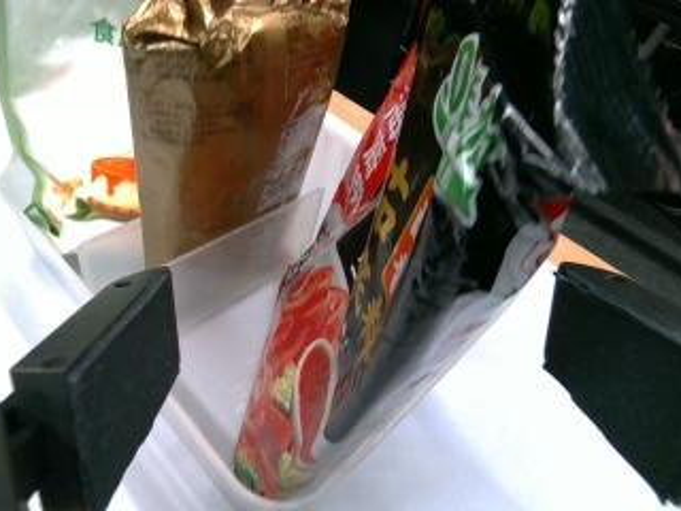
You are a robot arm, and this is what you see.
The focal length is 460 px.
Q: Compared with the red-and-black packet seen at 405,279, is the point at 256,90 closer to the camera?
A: No
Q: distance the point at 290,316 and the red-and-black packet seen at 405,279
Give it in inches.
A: 4.7 in
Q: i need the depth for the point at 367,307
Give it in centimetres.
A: 12.3 cm
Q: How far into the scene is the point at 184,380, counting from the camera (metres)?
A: 0.230 m
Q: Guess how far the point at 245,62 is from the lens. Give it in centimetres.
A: 14.9 cm
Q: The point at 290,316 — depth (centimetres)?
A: 19.9 cm
